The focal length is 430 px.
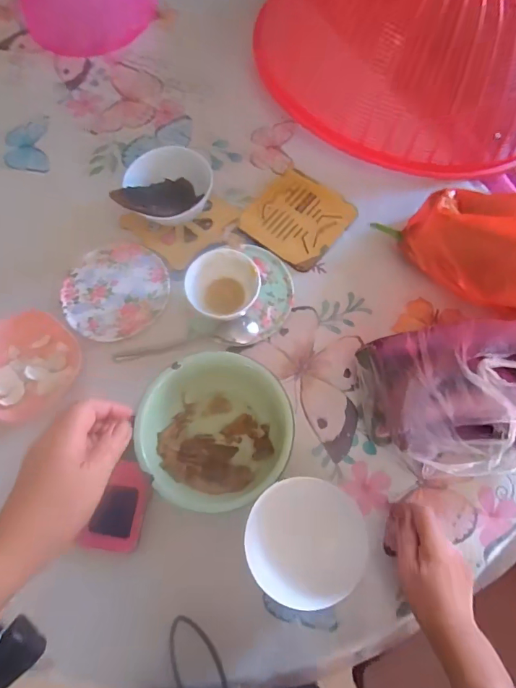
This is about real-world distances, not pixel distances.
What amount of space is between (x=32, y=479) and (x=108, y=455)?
0.182ft

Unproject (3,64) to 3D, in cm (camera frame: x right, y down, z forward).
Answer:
(-51.3, -56.3, 86.7)

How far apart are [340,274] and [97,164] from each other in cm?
46.6

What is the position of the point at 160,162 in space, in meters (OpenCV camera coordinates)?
(-0.148, -0.277, 0.659)

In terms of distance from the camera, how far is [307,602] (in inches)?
17.32

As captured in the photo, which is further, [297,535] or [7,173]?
[7,173]

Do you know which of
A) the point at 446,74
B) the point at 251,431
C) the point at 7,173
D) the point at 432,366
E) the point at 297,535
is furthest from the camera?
the point at 7,173

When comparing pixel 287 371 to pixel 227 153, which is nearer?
pixel 287 371

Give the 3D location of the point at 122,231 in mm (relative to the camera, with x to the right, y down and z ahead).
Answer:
(-221, -182, 698)

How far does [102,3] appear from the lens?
847 millimetres

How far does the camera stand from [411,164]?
27.69 inches

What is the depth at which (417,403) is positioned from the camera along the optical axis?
1.615 ft

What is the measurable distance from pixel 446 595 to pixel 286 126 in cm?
73.3

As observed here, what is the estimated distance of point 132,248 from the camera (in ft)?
2.25

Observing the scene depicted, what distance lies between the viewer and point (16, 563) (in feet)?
0.94

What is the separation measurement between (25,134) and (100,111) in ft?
0.47

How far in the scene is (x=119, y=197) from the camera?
2.012ft

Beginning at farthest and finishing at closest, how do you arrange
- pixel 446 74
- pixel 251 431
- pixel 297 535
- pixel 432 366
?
pixel 446 74
pixel 251 431
pixel 432 366
pixel 297 535

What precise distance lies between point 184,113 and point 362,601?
0.82 m

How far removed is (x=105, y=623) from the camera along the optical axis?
20.56 inches

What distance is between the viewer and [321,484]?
0.47m

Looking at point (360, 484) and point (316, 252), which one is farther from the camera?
point (316, 252)

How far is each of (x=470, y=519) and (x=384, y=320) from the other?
11.23 inches
